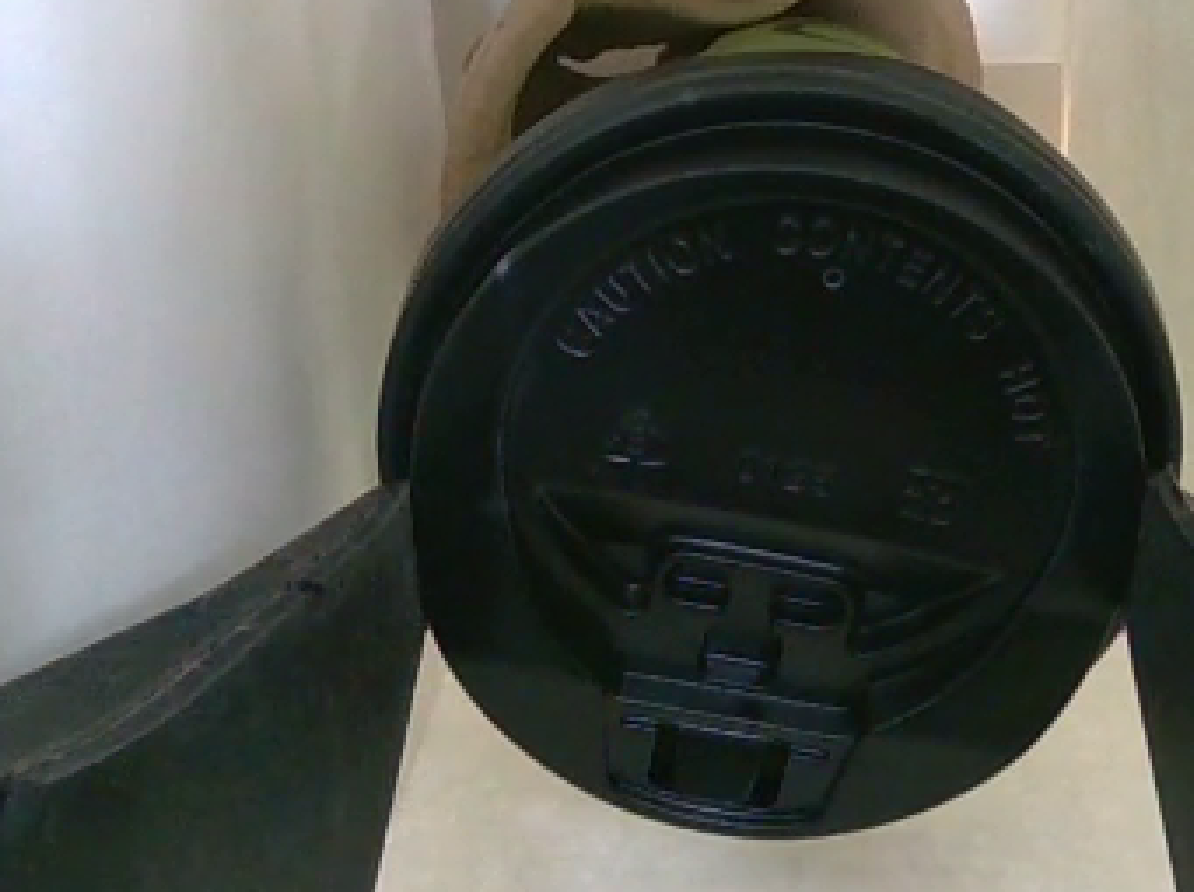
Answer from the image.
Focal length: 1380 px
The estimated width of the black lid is 8.2 cm.
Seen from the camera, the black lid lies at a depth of 14.0 cm.
